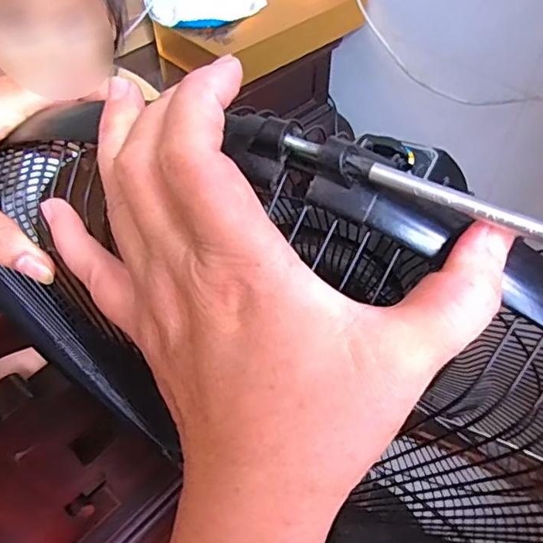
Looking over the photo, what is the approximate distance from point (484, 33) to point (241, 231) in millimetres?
1076

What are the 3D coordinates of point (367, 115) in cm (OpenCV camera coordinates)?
(22.6, -36.7, 129.7)

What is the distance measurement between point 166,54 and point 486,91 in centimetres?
64.1

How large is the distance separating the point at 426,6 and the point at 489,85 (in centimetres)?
20.2

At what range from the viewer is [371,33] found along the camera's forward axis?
3.851 ft

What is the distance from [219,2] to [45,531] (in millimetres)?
948

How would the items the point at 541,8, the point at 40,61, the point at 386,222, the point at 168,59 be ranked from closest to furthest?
the point at 386,222 < the point at 40,61 < the point at 541,8 < the point at 168,59

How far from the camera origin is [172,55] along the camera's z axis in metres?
1.092

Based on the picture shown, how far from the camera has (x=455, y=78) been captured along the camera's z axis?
1.125 meters

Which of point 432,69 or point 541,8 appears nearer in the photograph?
point 541,8

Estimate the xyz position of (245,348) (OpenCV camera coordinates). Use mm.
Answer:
(-8, 23, 162)

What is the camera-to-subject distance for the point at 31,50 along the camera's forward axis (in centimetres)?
53.1

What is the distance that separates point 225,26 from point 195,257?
982mm

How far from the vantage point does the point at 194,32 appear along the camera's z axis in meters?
1.039

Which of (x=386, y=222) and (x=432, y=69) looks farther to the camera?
(x=432, y=69)

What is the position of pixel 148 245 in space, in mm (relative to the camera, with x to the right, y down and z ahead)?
(-39, -8, 177)

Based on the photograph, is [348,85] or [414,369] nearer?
[414,369]

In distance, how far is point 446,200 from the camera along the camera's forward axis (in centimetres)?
16.3

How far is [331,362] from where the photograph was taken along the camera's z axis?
159 mm

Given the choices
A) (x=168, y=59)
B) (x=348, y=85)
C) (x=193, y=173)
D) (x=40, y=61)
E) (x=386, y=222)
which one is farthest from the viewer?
(x=348, y=85)

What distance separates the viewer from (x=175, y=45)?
3.498 ft

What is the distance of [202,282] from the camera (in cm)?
16.5
